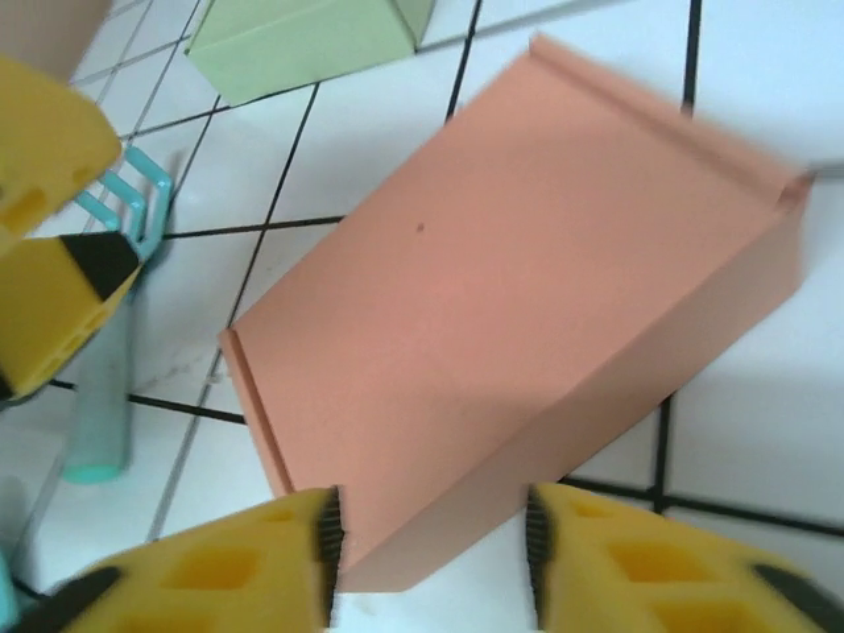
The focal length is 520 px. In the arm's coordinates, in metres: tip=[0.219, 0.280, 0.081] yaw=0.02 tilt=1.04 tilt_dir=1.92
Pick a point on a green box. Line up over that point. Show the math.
Green box: pixel (303, 40)
Going straight down, the gripper lands at: (554, 545)
Gap right in the image ≈ -0.093 m
Gap up in the image ≈ 0.254 m
Image right, in the arm's axes = (cos(yaw), sin(yaw)) = (cos(0.02), sin(0.02)) = (1.000, 0.020)
Image up, in the arm's axes = (-sin(yaw), cos(yaw)) = (-0.020, 1.000)
Move = gap right · image right + gap up · image up = -0.093 · (1.000, 0.020) + 0.254 · (-0.020, 1.000) = (-0.098, 0.252) m
Target = tip + move = (0.219, 0.280) + (-0.098, 0.252) = (0.121, 0.532) m
Length of the move = √((-0.098)² + 0.252²) = 0.270 m
Lined up before moving (within 0.02 m)? 0.270 ≥ 0.02, so no
